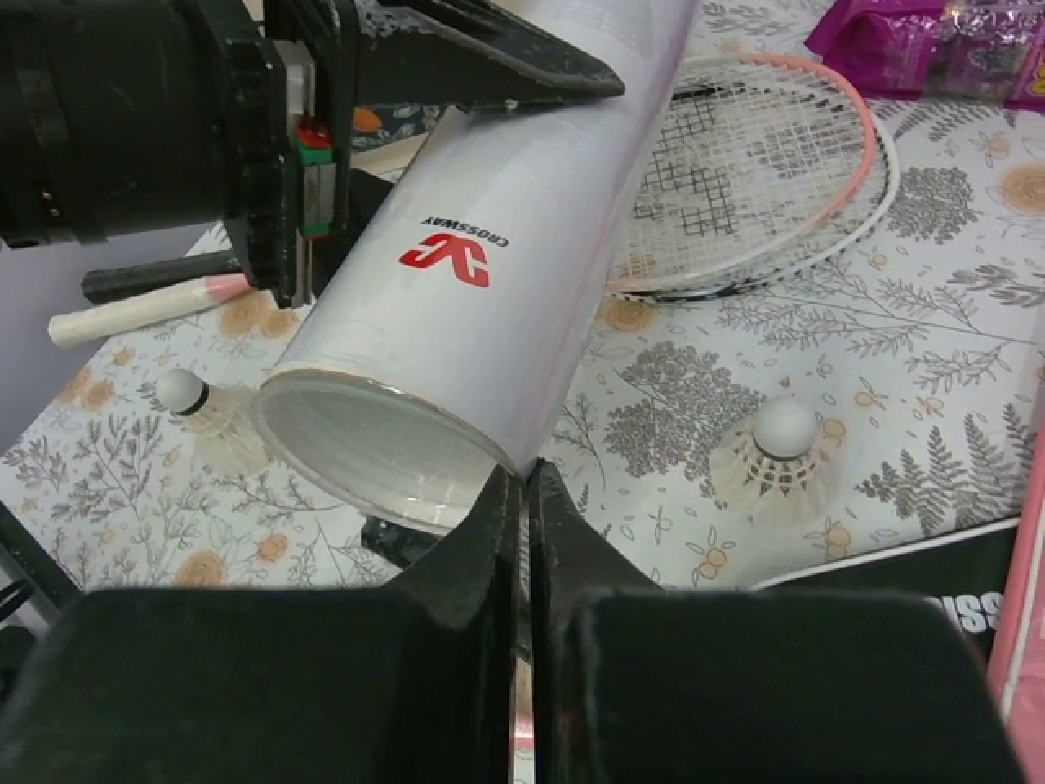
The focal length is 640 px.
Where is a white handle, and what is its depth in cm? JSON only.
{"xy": [186, 298], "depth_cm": 52.4}
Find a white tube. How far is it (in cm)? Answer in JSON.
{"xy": [426, 374], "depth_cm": 12.6}
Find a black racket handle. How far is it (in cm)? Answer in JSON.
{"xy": [103, 286], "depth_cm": 55.6}
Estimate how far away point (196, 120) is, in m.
0.153
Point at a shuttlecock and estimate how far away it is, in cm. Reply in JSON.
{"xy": [213, 412], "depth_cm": 40.9}
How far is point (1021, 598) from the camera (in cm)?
26.5
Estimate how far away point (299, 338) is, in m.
0.140
